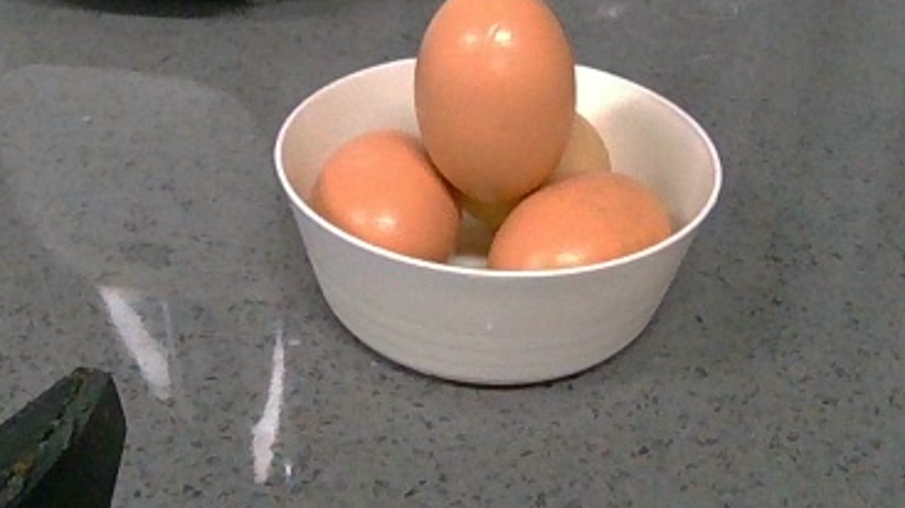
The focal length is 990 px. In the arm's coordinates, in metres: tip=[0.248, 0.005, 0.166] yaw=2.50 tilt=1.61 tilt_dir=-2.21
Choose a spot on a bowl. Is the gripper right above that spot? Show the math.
Bowl: at (457, 321)
Spot straight below the gripper: below the picture
Offset right in the picture ≈ -0.002 m
Offset up in the picture ≈ 0.110 m
Picture right, in the arm's axes = (cos(yaw), sin(yaw)) = (cos(2.50), sin(2.50)) = (-0.801, 0.598)
Picture up, in the arm's axes = (-sin(yaw), cos(yaw)) = (-0.598, -0.801)
Move = offset right × picture right + offset up × picture up = -0.002 × (-0.801, 0.598) + 0.110 × (-0.598, -0.801) = (-0.064, -0.089) m
Target = tip + move = (0.248, 0.005) + (-0.064, -0.089) = (0.184, -0.084) m
Distance to move = √((-0.064)² + (-0.089)²) = 0.110 m
Lined up (within 0.02 m)? 0.110 ≥ 0.02, so no
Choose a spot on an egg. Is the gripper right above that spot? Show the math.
Egg: at (380, 191)
Spot straight below the gripper: below the picture
Offset right in the picture ≈ -0.021 m
Offset up in the picture ≈ 0.150 m
Picture right, in the arm's axes = (cos(yaw), sin(yaw)) = (cos(2.50), sin(2.50)) = (-0.801, 0.598)
Picture up, in the arm's axes = (-sin(yaw), cos(yaw)) = (-0.598, -0.801)
Move = offset right × picture right + offset up × picture up = -0.021 × (-0.801, 0.598) + 0.150 × (-0.598, -0.801) = (-0.073, -0.133) m
Target = tip + move = (0.248, 0.005) + (-0.073, -0.133) = (0.175, -0.128) m
Distance to move = √((-0.073)² + (-0.133)²) = 0.152 m
Lined up (within 0.02 m)? 0.152 ≥ 0.02, so no
